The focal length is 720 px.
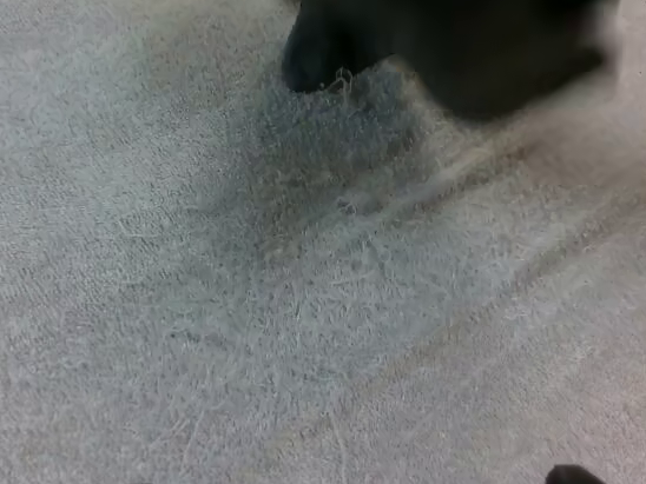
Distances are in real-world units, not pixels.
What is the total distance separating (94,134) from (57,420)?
0.152 m

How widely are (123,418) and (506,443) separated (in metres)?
0.194

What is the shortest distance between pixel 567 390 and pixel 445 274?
9.2 cm

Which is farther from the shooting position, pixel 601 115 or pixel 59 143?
pixel 601 115

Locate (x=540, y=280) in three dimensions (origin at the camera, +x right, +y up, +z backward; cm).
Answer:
(12.9, -2.3, -42.9)

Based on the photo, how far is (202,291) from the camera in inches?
14.24

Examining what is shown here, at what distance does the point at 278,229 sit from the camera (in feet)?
1.285

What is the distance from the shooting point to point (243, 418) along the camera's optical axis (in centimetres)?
33.9

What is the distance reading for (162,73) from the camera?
16.33 inches

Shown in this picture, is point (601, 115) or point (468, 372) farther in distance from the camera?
point (601, 115)

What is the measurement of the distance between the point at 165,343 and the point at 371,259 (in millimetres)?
123

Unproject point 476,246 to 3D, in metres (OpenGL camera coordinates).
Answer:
(0.091, -0.003, -0.427)

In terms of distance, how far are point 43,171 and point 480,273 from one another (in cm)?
24.5

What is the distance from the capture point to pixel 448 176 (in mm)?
445

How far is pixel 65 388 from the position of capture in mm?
321

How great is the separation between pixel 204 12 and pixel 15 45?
112 millimetres

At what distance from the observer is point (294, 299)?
1.230 ft

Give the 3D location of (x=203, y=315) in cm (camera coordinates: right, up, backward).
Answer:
(-5.9, -3.6, -35.6)

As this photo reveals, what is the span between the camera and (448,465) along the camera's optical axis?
1.177 feet

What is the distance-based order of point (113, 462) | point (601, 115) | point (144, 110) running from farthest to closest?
point (601, 115), point (144, 110), point (113, 462)

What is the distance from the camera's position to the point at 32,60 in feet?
1.288

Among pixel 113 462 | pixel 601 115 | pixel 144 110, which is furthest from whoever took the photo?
pixel 601 115
